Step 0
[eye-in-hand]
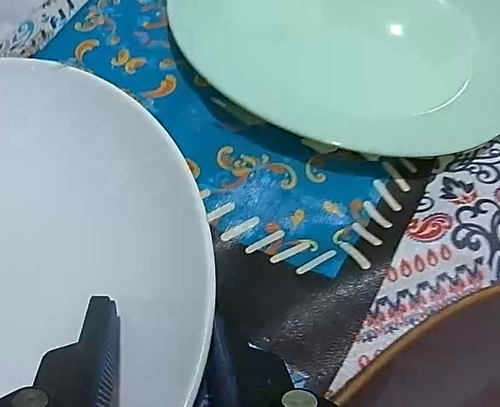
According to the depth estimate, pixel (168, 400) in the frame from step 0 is 99 millimeters from the camera.
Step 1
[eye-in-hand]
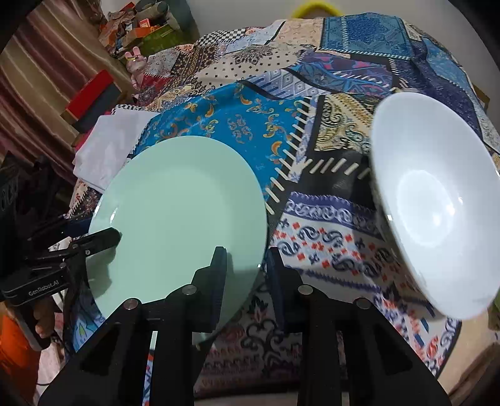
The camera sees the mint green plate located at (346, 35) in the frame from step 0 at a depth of 209 millimeters.
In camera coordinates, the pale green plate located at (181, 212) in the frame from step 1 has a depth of 151 millimeters.
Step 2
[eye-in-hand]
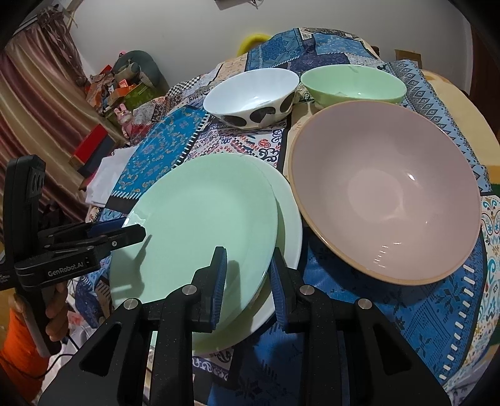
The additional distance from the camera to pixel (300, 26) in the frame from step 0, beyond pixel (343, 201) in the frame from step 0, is 45 millimeters.
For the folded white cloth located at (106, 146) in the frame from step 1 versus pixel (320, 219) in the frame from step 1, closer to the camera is pixel (320, 219) in the frame from step 1.
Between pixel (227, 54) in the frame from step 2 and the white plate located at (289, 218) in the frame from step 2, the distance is 1646 millimeters.
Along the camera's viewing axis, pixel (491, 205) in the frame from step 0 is 151 millimeters out.
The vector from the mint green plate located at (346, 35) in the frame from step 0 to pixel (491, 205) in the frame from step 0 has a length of 106 millimeters.
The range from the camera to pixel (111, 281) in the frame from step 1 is 141 millimeters.
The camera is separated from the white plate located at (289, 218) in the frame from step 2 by 131 millimeters.
